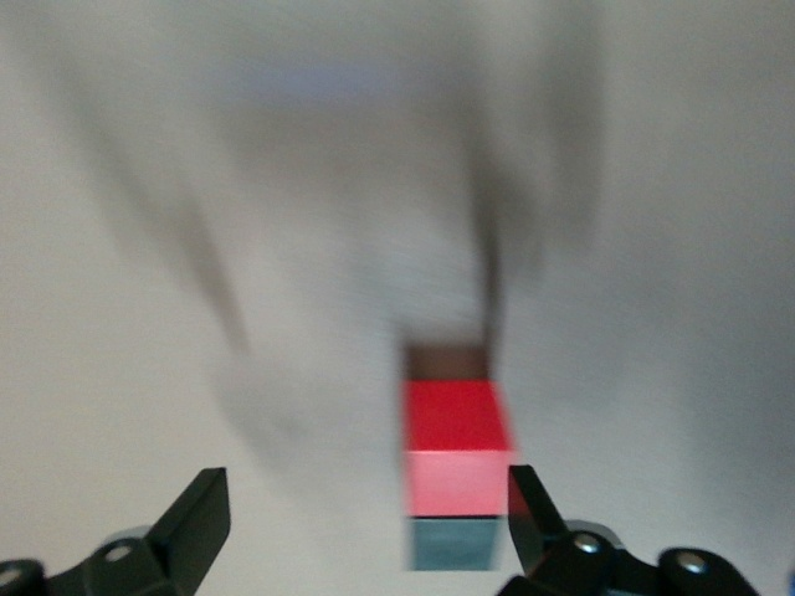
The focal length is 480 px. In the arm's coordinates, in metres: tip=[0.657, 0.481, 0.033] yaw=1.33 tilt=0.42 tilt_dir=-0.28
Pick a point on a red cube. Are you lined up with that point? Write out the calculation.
Red cube: at (456, 448)
Spot straight below the gripper: (374, 402)
Error right in the picture ≈ 0.028 m
Error up in the picture ≈ 0.015 m, after correcting for the viewing angle (in raw pixels, the point is below the landing spot)
Picture right, in the arm's axes = (cos(yaw), sin(yaw)) = (cos(1.33), sin(1.33)) = (0.238, 0.971)
Picture up, in the arm's axes = (-sin(yaw), cos(yaw)) = (-0.971, 0.238)
Move = error right · picture right + error up · picture up = 0.028 · (0.238, 0.971) + 0.015 · (-0.971, 0.238) = (-0.008, 0.031) m
New position = tip + move = (0.657, 0.481) + (-0.008, 0.031) = (0.649, 0.512) m
Length of the move = √((-0.008)² + 0.031²) = 0.032 m
Lined up (within 0.02 m)? 0.032 ≥ 0.02, so no
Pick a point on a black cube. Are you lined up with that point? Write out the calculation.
Black cube: at (447, 363)
Spot straight below the gripper: (374, 402)
Error right in the picture ≈ 0.028 m
Error up in the picture ≈ 0.019 m
Picture right, in the arm's axes = (cos(yaw), sin(yaw)) = (cos(1.33), sin(1.33)) = (0.238, 0.971)
Picture up, in the arm's axes = (-sin(yaw), cos(yaw)) = (-0.971, 0.238)
Move = error right · picture right + error up · picture up = 0.028 · (0.238, 0.971) + 0.019 · (-0.971, 0.238) = (-0.012, 0.032) m
New position = tip + move = (0.657, 0.481) + (-0.012, 0.032) = (0.645, 0.513) m
Length of the move = √((-0.012)² + 0.032²) = 0.034 m
Lined up (within 0.02 m)? 0.034 ≥ 0.02, so no
